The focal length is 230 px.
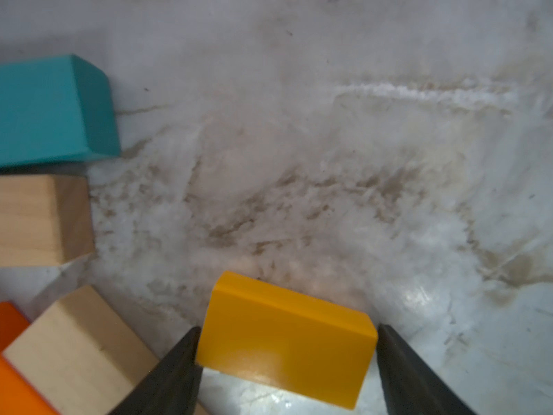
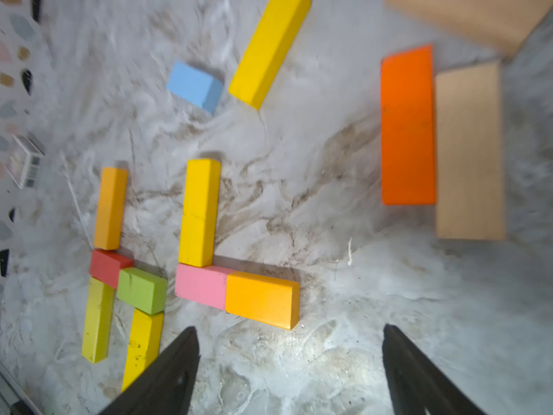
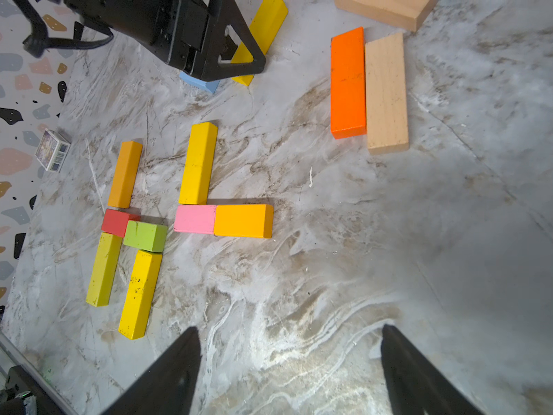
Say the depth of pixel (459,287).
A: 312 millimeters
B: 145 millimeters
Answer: B
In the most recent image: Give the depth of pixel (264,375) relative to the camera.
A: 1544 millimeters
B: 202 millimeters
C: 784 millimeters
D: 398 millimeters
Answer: B
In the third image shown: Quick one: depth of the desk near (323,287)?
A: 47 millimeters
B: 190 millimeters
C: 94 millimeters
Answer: B
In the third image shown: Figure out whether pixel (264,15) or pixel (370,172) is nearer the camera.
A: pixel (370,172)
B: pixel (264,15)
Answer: A
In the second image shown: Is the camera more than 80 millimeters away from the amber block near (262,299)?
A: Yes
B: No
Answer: A
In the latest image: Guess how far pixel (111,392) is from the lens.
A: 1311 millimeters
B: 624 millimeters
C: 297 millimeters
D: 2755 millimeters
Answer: C
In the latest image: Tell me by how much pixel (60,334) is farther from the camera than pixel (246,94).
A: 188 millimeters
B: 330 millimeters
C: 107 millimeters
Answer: C
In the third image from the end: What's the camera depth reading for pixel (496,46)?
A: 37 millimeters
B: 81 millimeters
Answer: B
